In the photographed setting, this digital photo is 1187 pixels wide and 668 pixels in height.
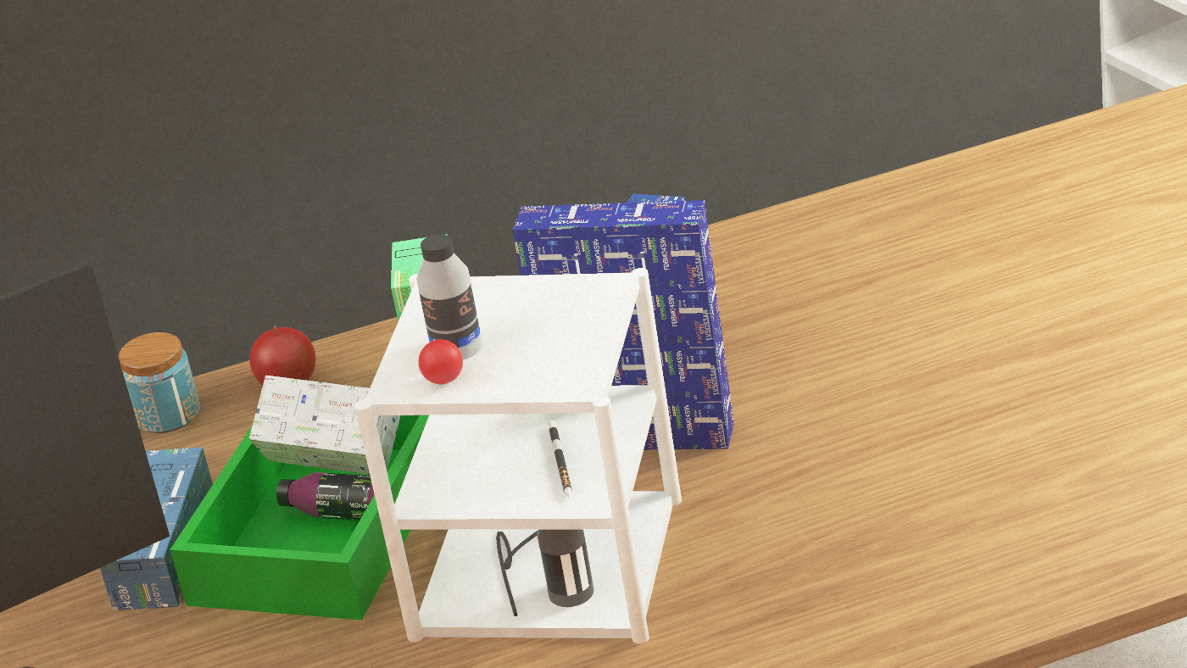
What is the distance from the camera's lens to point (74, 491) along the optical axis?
242.9 centimetres

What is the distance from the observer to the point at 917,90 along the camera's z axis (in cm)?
350.9

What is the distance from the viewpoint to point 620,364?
8.897 feet

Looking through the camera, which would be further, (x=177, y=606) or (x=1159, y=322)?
(x=1159, y=322)

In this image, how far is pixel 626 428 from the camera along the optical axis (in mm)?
2547

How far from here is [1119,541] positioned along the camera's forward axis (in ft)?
8.289

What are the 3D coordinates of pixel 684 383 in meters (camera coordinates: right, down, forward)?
(0.098, 0.053, 2.711)

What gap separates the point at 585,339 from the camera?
2.441 metres

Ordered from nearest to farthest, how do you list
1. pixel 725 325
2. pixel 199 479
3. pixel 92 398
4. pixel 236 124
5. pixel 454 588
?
pixel 92 398 < pixel 454 588 < pixel 199 479 < pixel 725 325 < pixel 236 124

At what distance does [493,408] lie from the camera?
2.374m

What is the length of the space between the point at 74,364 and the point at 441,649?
0.471 meters

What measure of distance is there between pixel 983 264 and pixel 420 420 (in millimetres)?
718

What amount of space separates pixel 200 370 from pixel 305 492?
68.6 cm

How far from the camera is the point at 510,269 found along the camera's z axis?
11.274 feet

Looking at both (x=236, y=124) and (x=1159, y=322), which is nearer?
(x=1159, y=322)

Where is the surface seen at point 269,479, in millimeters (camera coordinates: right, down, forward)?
(-360, 162, 2801)

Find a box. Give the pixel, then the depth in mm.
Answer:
(315, 425), 2677 mm

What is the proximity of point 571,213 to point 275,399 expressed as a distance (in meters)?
0.376
